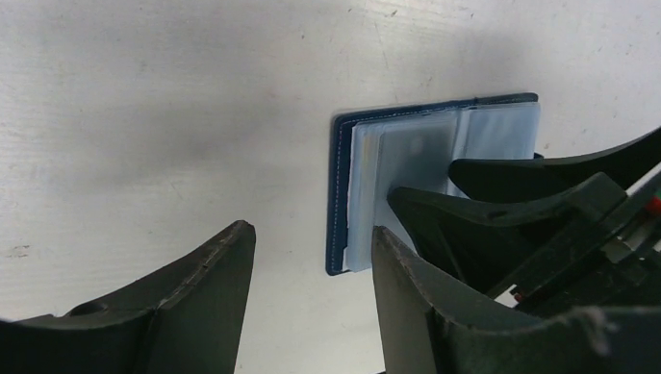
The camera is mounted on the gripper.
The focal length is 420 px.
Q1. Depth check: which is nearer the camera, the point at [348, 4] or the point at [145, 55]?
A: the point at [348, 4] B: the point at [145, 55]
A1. B: the point at [145, 55]

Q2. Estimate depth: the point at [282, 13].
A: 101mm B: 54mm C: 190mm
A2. C: 190mm

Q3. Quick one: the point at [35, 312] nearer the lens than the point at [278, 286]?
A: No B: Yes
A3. B: Yes

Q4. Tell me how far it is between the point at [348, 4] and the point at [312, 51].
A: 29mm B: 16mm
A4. A: 29mm

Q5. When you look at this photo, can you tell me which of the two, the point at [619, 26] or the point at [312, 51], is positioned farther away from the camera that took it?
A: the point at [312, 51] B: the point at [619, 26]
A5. B: the point at [619, 26]

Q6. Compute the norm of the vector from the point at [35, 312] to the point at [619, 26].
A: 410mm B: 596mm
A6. A: 410mm

